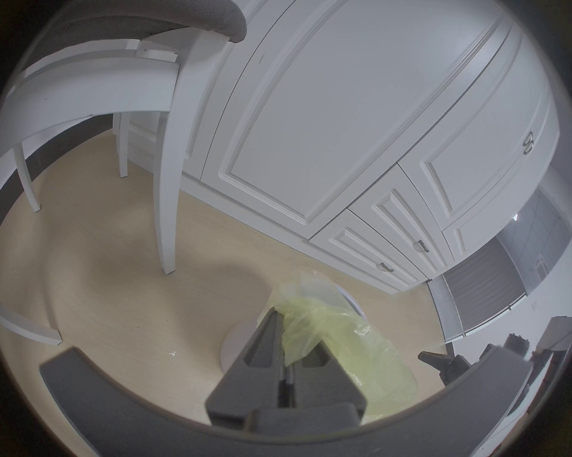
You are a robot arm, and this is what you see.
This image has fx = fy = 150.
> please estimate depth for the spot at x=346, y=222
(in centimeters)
Roughly 46.9 centimeters
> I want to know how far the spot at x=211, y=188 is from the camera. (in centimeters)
Roughly 43.8 centimeters
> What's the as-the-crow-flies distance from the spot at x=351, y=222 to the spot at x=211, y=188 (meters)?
Roughly 0.448 meters
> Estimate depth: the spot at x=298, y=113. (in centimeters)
Roughly 27.9 centimeters
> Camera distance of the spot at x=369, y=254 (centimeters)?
Roughly 56.2 centimeters
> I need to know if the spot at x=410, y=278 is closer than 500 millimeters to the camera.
No
